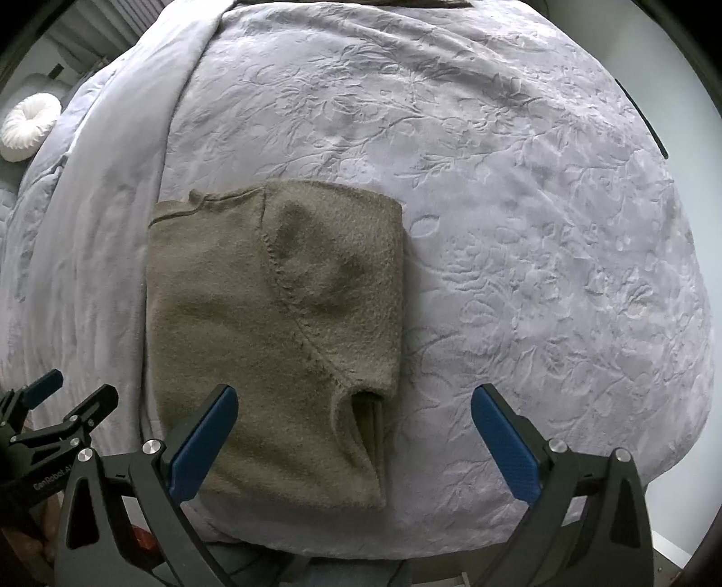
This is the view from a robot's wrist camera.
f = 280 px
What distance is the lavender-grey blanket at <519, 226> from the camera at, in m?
0.206 m.

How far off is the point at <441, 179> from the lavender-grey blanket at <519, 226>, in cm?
8.1 cm.

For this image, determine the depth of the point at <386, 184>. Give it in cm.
22.8 cm.

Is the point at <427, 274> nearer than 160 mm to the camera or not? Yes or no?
No.

